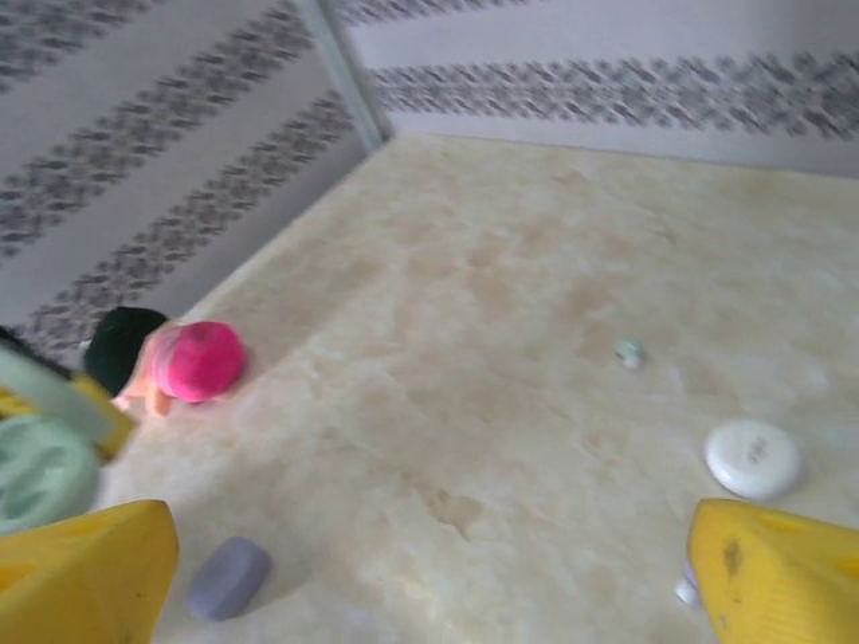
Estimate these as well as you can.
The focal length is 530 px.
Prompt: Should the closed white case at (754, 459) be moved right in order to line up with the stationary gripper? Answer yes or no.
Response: No.

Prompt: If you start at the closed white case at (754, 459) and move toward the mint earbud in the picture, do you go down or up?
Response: up

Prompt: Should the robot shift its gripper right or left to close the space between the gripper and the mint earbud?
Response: right

